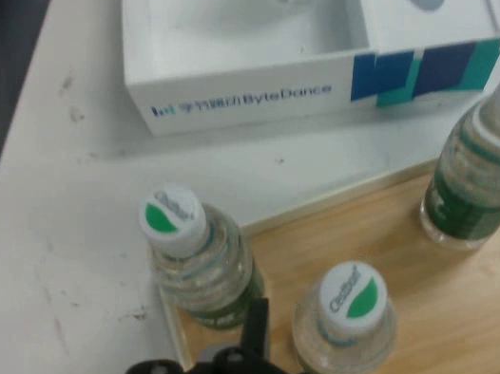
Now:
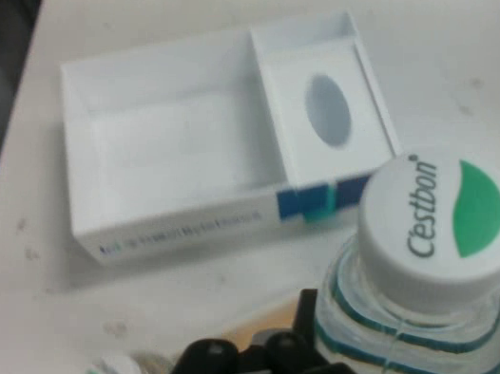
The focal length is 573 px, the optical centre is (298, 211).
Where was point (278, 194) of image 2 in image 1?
[357, 58]
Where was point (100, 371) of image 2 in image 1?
[161, 205]
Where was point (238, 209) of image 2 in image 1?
[308, 77]
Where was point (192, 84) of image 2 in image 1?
out of view
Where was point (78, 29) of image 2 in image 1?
out of view
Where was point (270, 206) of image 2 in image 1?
[344, 75]
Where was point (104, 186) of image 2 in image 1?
[157, 51]
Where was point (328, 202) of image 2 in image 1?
[408, 81]
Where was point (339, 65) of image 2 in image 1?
out of view
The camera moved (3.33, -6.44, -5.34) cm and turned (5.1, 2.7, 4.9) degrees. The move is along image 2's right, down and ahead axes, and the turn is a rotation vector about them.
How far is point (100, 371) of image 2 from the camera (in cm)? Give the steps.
Match in image 1: (161, 205)
Lens distortion: small
Corrected for the turn = (161, 205) rotated by (-5.1, -2.7, -4.9) degrees = (134, 269)
Shift in y = 269 - 371 = -102 px
Pixels from centre = 269 - 211 = 58 px
Depth = (focal length · move down - pixels from centre · move ahead) / shift = (573 · (-6.44) - 58 · (-5.34)) / (-102) = (-3690.12 - (-309.72)) / (-102) = -3380.4 / (-102) = 33.1 cm
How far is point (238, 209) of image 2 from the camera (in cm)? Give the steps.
Match in image 1: (308, 77)
Lens distortion: small
Corrected for the turn = (308, 77) rotated by (-5.1, -2.7, -4.9) degrees = (272, 130)
Shift in y = 130 - 209 = -79 px
Pixels from centre = 130 - 211 = -81 px
Depth = (focal length · move down - pixels from centre · move ahead) / shift = (573 · (-6.44) - (-81) · (-5.34)) / (-79) = (-3690.12 - 432.54) / (-79) = -4122.66 / (-79) = 52.2 cm
